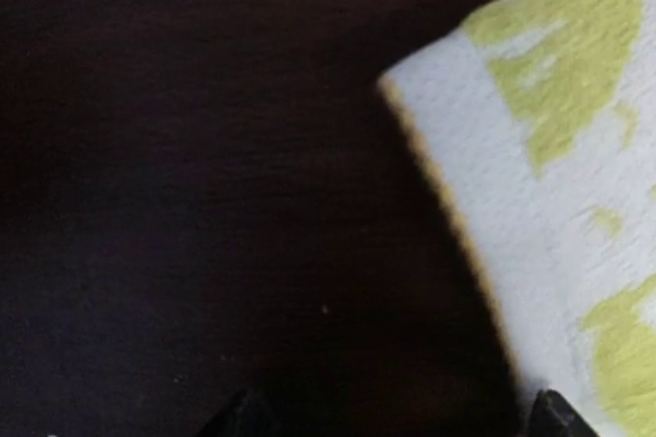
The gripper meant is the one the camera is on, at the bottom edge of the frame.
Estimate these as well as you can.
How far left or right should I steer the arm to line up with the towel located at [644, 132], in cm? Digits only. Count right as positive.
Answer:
4.7
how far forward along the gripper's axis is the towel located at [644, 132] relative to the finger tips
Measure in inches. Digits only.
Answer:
0.9
